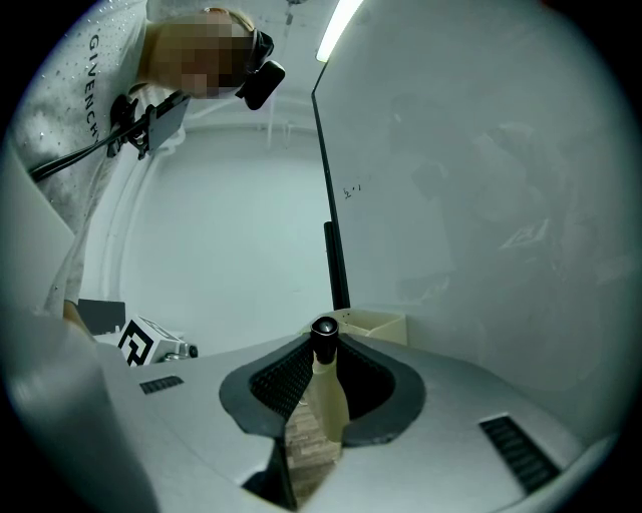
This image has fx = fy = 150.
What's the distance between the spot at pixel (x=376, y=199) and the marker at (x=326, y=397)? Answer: 22.4 cm.
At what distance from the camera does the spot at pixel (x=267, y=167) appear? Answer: 178.4 cm.
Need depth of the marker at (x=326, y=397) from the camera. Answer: 10.1 cm.
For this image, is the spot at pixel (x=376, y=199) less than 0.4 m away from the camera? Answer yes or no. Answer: Yes.
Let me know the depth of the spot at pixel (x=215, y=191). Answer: 152.3 cm.
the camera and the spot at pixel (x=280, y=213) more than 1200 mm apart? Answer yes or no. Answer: Yes.
